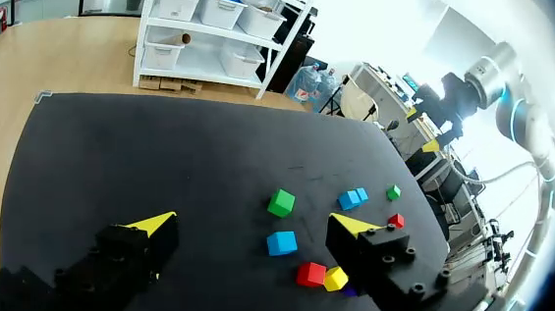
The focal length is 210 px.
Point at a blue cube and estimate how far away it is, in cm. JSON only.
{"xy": [283, 243], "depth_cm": 25.7}
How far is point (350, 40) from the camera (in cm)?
226.8
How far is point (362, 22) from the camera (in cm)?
209.4
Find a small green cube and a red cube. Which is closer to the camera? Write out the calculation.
Small green cube: at (283, 200), depth ≈ 30.9 cm
Red cube: at (311, 274), depth ≈ 23.6 cm
Comparison: 23.6 < 30.9
Answer: red cube
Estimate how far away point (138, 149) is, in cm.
29.1
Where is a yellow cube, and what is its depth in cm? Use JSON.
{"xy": [335, 281], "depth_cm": 23.8}
